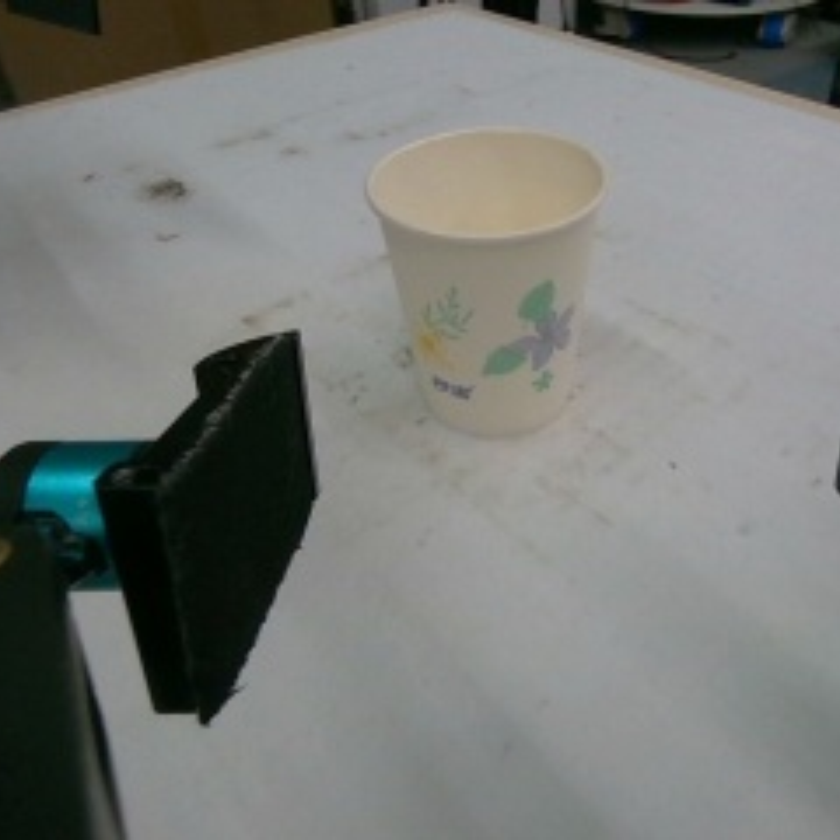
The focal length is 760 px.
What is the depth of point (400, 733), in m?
0.180
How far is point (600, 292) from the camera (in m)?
0.322
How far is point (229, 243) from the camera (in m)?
0.360
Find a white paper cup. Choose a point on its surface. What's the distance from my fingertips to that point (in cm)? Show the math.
Where the fingertips would meet: pixel (577, 463), depth ≈ 11.2 cm
White paper cup: pixel (484, 197), depth ≈ 25.2 cm
Ahead = object depth − fingertip depth = 25.2 − 11.2 = 14.0 cm
Right of the fingertips ≈ -2.0 cm
Down from the fingertips ≈ -8.0 cm
Total distance = √(ahead² + right² + down²) = √(14.0² + (-2.0)² + (-8.0)²) = 16.2 cm
